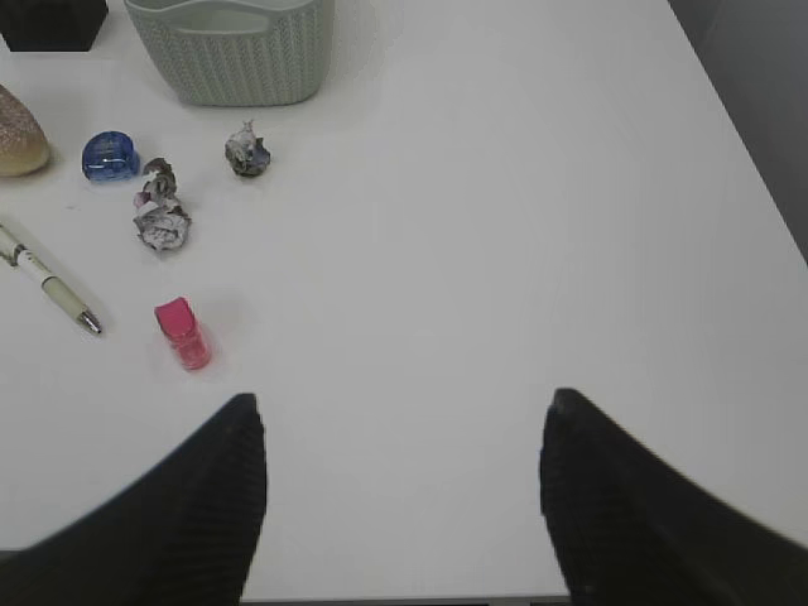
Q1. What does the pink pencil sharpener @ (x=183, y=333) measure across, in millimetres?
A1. 18 millimetres

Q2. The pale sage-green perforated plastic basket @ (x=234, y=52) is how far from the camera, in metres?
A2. 0.467 metres

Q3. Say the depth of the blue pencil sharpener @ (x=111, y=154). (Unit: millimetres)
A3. 461 millimetres

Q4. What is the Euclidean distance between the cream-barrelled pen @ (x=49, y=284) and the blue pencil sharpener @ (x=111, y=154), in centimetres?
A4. 11.6 centimetres

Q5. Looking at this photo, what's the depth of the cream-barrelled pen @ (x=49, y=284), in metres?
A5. 0.396 metres

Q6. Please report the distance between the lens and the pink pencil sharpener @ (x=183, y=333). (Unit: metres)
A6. 0.346 metres

